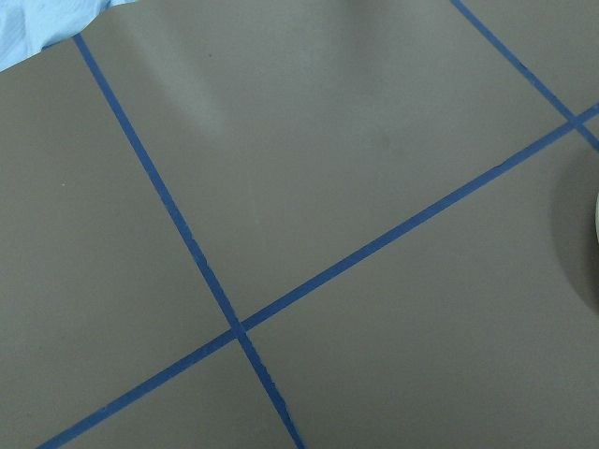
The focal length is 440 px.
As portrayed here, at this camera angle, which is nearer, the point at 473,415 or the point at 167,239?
the point at 473,415

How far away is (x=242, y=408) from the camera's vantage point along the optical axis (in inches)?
14.87

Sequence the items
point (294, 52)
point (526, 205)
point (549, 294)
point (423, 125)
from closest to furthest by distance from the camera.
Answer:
point (549, 294) < point (526, 205) < point (423, 125) < point (294, 52)

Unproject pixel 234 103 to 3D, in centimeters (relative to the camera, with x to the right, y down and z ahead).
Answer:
(-7.1, -13.5, 47.3)

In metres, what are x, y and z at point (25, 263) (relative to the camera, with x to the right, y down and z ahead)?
(-0.269, 0.036, 0.426)

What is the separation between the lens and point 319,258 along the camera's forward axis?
1.367 ft

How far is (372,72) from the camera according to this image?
1.572 ft

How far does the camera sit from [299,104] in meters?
0.470

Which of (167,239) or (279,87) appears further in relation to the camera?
(279,87)

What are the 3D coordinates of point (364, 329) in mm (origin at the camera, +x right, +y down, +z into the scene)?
(58, 93, 394)

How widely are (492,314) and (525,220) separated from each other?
0.100m

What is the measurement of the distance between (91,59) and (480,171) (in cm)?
44.7

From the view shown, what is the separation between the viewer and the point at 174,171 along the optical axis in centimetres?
45.0

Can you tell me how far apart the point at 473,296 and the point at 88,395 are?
14.07 inches

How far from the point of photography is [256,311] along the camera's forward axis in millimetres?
403

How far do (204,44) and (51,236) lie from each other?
0.267m

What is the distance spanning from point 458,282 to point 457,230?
0.167 ft

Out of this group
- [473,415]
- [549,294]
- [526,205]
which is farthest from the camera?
[526,205]

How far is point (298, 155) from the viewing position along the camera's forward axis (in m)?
0.451

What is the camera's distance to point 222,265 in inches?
16.45

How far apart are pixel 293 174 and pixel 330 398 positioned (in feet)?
0.710

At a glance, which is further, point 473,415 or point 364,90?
point 364,90

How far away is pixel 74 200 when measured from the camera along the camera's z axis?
0.445 metres
